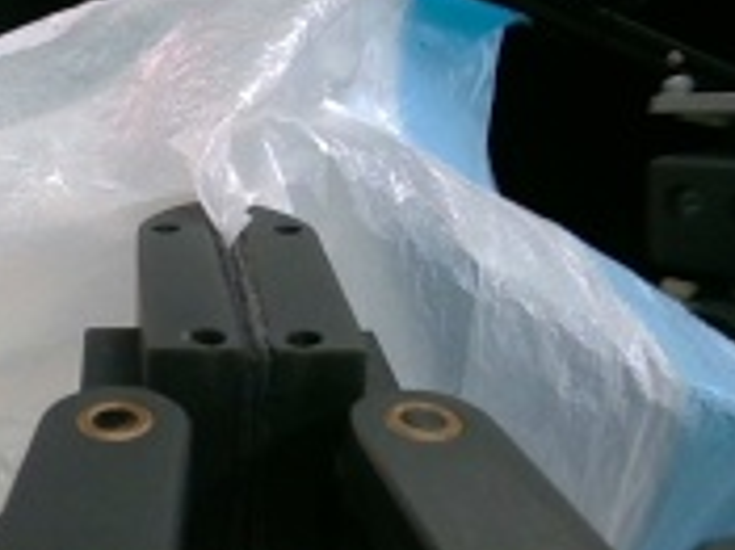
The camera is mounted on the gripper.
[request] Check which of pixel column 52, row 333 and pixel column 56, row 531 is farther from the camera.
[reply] pixel column 52, row 333
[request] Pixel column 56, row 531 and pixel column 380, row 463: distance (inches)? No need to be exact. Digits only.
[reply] 1
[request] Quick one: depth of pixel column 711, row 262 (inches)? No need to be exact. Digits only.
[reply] 10
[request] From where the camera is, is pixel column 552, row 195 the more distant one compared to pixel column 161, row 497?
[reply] yes
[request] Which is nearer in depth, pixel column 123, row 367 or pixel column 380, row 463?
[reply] pixel column 380, row 463
